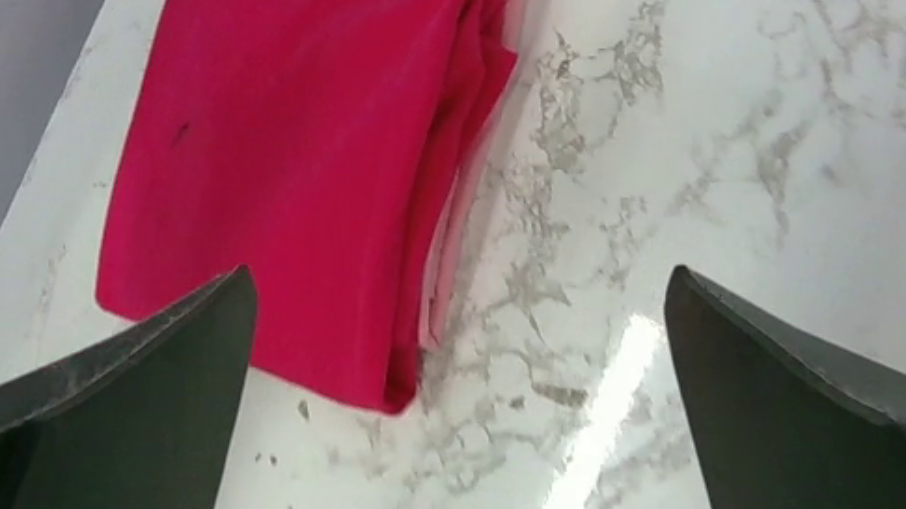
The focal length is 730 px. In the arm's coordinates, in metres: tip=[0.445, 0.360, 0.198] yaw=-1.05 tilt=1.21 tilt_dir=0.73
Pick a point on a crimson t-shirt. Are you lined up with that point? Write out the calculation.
Crimson t-shirt: pixel (297, 168)
Spot straight below the gripper: (671, 350)
Gap right in the image ≈ -0.166 m
Gap up in the image ≈ 0.092 m
Image right, in the arm's axes = (cos(yaw), sin(yaw)) = (cos(-1.05), sin(-1.05)) = (0.498, -0.867)
Image up, in the arm's axes = (-sin(yaw), cos(yaw)) = (0.867, 0.498)
Move = gap right × image right + gap up × image up = -0.166 × (0.498, -0.867) + 0.092 × (0.867, 0.498) = (-0.003, 0.190) m
Target = tip + move = (0.445, 0.360) + (-0.003, 0.190) = (0.442, 0.550) m
Distance to move = √((-0.003)² + 0.190²) = 0.190 m
Lined up (within 0.02 m)? 0.190 ≥ 0.02, so no
